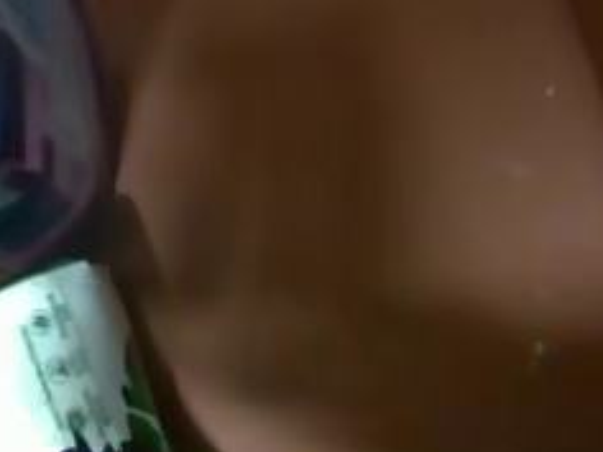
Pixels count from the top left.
distance between the container floor at x=371, y=136 and the spot at pixel x=578, y=187 (inches): 1.5
range to the spot at pixel x=578, y=187 (inches): 6.5
shallower of the spot at pixel x=387, y=312 and the spot at pixel x=62, y=70: spot at pixel x=62, y=70
the spot at pixel x=563, y=215–the spot at pixel x=62, y=70 distance (inches): 3.7
the container floor at x=371, y=136 camera range (inches): 6.6
the spot at pixel x=479, y=412 depth from viewpoint (inches): 6.4
